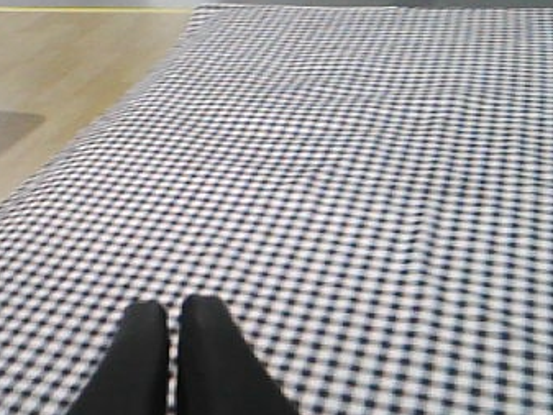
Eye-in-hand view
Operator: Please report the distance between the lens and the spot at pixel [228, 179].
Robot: 1117 millimeters.
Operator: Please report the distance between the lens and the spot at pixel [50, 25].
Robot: 3487 millimeters.
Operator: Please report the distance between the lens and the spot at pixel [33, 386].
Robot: 747 millimeters.
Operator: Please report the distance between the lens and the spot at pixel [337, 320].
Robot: 847 millimeters.
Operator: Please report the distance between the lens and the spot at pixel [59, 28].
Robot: 3451 millimeters.
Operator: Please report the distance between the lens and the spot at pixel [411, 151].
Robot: 1155 millimeters.
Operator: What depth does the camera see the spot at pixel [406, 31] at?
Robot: 1583 millimeters.
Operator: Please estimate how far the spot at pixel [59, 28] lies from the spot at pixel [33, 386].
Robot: 2955 millimeters.
